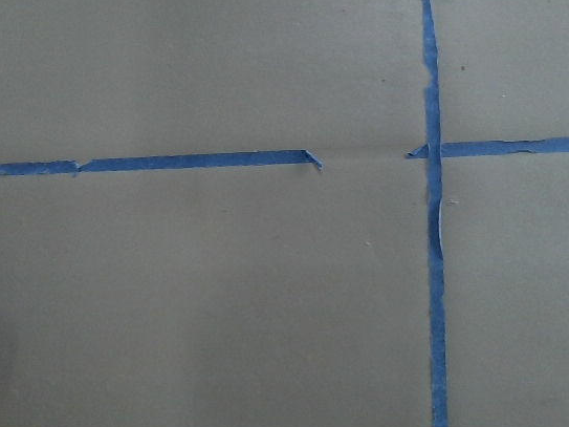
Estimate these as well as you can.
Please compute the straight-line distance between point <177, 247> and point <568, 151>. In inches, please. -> 11.2 inches.
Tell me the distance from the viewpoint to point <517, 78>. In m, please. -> 0.337 metres.
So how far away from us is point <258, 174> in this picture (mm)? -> 358 millimetres.
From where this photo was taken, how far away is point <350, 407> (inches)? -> 13.3 inches.
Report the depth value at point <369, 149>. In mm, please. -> 348 millimetres.
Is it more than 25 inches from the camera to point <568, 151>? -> Nope.
